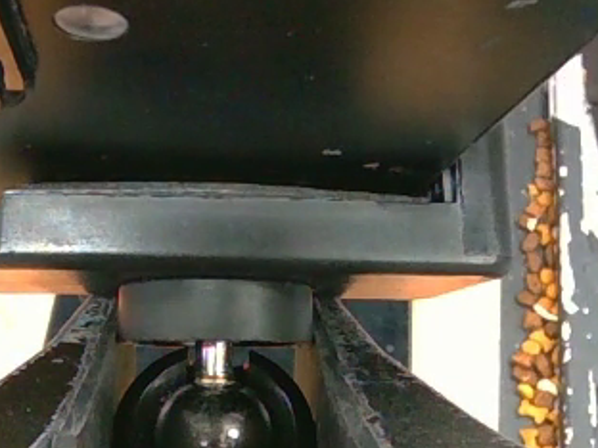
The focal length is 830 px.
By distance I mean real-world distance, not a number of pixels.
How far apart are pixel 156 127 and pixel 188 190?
0.055 feet

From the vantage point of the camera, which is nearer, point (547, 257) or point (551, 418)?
point (551, 418)

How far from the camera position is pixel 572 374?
0.316 metres

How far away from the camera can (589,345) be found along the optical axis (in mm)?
320

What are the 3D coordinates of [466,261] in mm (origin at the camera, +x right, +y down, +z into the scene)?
(19, 4, 97)

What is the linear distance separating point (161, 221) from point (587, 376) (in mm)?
260

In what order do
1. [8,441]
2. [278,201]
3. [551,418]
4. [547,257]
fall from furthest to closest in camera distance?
[547,257], [551,418], [278,201], [8,441]

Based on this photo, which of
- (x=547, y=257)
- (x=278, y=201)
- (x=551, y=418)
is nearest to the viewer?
(x=278, y=201)

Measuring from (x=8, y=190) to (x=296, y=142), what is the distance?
3.3 cm

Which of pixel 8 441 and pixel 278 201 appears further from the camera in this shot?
pixel 278 201

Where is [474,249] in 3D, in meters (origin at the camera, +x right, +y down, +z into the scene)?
(0.020, 0.003, 0.098)

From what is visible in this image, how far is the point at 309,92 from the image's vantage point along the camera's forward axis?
0.073 metres

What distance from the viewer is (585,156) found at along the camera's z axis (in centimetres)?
36.0

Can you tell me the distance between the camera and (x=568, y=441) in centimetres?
30.5

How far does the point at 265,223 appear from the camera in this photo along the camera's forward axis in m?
0.094

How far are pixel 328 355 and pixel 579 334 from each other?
24.2 centimetres

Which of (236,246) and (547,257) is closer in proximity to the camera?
(236,246)

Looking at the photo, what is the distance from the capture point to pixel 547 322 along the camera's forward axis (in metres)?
0.334

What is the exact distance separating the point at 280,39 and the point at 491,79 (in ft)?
0.064

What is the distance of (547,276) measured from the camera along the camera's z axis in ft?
1.133

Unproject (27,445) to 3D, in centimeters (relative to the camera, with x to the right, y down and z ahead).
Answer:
(-2.5, 2.0, 7.4)

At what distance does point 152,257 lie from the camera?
0.304ft
